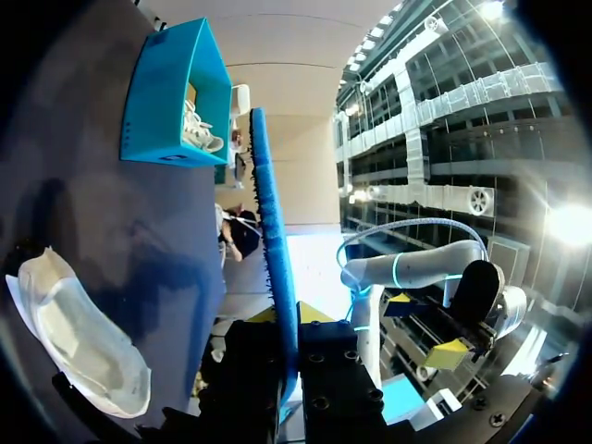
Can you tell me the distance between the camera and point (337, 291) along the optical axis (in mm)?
1900

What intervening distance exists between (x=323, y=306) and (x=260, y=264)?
84.4 centimetres

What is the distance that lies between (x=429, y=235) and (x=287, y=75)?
15.562ft

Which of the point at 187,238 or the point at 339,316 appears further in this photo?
the point at 339,316

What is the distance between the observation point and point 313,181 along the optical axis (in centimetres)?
241.3

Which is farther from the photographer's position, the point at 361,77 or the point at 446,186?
the point at 361,77

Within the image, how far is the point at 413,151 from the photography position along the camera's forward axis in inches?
152.77

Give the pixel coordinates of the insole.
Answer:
(277, 269)

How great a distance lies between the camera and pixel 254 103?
7.169 feet

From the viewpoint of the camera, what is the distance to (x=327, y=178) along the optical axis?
2435mm

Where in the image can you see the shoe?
[74,333]

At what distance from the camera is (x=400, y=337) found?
4613 mm

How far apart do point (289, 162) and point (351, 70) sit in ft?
17.951

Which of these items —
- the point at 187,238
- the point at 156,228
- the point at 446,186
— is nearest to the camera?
the point at 156,228

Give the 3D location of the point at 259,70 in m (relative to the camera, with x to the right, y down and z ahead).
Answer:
(-0.398, -1.803, 1.706)

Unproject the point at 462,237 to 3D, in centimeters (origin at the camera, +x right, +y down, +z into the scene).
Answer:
(371.8, 23.0, 314.2)

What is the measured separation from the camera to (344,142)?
648.0cm

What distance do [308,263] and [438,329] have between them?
14.269 ft

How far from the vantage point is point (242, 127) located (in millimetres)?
2315
